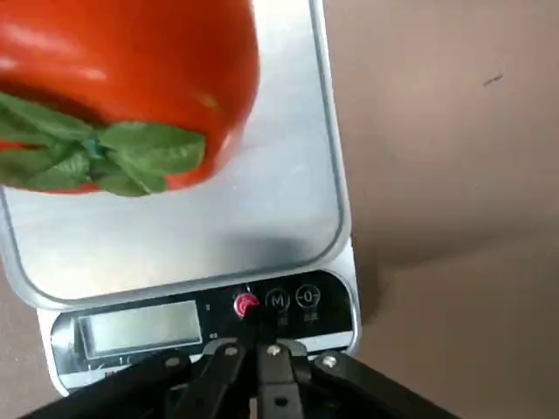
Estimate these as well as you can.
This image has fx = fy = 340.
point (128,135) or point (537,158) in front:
point (128,135)
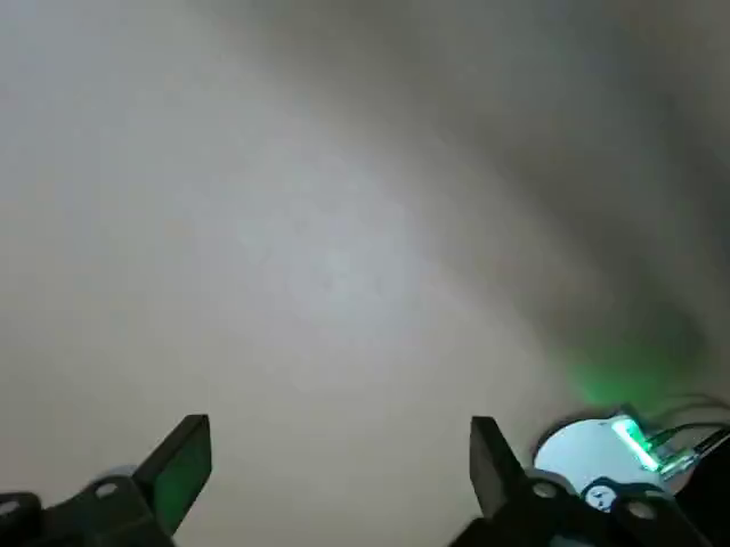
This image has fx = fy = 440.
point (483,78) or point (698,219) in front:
point (483,78)
